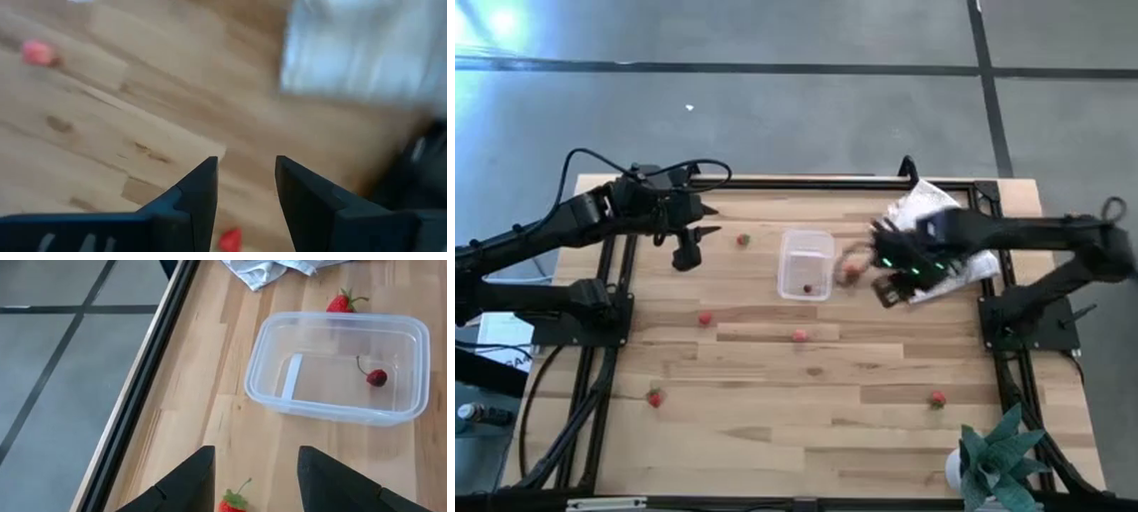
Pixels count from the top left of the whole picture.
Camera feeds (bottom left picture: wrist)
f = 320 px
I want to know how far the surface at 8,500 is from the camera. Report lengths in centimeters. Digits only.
145.7
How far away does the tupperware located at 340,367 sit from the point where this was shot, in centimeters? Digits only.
37.6
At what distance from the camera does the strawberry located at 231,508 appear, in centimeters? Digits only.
30.8
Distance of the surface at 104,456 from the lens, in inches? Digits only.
14.9
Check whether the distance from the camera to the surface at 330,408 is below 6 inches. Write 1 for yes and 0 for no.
0
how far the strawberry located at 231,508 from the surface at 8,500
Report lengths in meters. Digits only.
1.574
